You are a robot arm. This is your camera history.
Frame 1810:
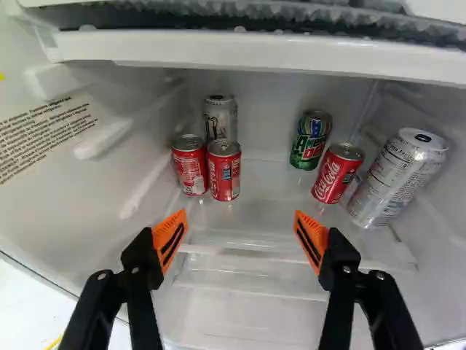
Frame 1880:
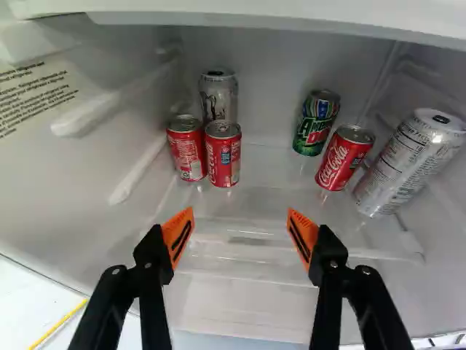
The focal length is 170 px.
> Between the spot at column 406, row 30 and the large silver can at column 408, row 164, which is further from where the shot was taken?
The large silver can at column 408, row 164.
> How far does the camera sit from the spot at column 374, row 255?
Around 239 mm.
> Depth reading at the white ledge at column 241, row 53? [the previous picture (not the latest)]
Around 104 mm.
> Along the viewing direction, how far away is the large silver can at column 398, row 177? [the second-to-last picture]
Around 220 mm.
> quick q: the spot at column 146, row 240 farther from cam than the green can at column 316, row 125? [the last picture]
No.
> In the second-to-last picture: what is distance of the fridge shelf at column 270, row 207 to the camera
Around 403 mm.
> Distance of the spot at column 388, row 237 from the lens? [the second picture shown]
Around 260 mm.
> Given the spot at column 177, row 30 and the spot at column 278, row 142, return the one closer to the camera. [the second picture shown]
The spot at column 177, row 30.
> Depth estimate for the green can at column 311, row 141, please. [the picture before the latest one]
Around 350 mm.
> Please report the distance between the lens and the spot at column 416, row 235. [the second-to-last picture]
Around 244 mm.
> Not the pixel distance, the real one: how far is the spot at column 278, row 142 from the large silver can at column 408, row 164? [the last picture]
Around 251 mm.
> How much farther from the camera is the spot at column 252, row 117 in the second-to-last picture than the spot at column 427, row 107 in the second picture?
156 mm.
